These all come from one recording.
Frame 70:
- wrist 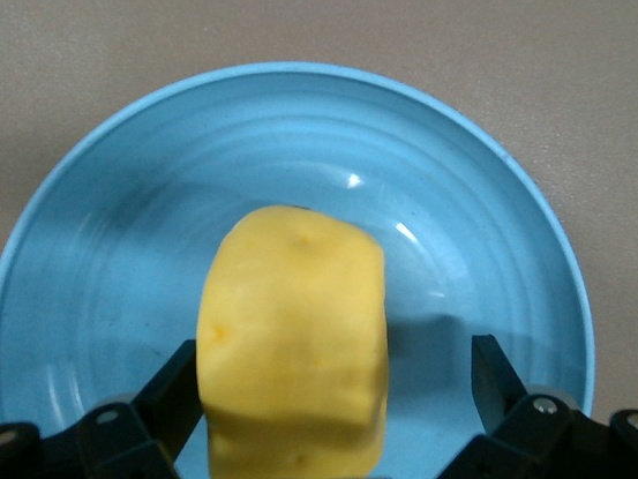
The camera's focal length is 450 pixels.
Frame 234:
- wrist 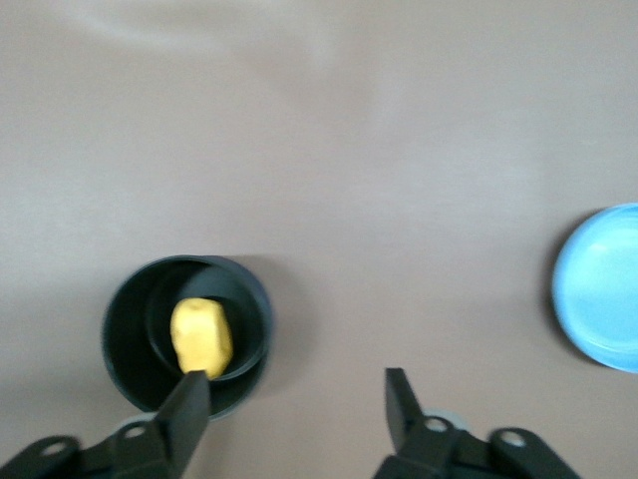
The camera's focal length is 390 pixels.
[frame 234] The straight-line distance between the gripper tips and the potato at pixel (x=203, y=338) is 27.9 centimeters.
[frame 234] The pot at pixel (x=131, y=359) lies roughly 32.7 centimeters from the fingertips.
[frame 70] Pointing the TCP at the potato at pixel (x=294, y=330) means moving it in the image up.
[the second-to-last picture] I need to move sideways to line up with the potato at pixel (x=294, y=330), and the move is 1.0 centimeters left.
